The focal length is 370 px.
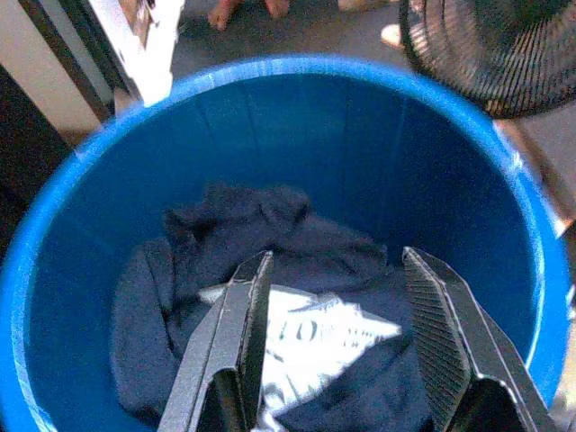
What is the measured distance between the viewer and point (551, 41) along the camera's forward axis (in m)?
0.482

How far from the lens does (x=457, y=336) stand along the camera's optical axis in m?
0.074

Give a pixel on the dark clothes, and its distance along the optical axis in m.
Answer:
(269, 242), 0.359 m

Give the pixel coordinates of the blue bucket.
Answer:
[423, 179]

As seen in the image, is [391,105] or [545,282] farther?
[391,105]

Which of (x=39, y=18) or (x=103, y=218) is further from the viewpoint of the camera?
(x=39, y=18)

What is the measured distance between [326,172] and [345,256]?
8.4 centimetres

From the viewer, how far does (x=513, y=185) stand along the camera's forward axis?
205mm

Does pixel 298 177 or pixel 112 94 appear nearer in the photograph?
pixel 298 177

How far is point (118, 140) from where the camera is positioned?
0.269 metres

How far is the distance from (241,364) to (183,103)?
0.257 metres

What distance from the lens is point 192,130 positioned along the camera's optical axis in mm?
305

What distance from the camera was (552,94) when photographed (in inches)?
19.83

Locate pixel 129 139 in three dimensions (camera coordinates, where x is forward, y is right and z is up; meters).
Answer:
(0.276, -0.122, 0.058)

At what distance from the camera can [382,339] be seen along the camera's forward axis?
0.291 m

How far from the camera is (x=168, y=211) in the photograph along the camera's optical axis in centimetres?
33.2

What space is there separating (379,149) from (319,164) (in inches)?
2.35

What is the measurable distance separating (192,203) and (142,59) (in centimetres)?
101.5

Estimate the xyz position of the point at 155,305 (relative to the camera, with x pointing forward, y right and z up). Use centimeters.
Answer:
(28.8, -10.7, -7.0)
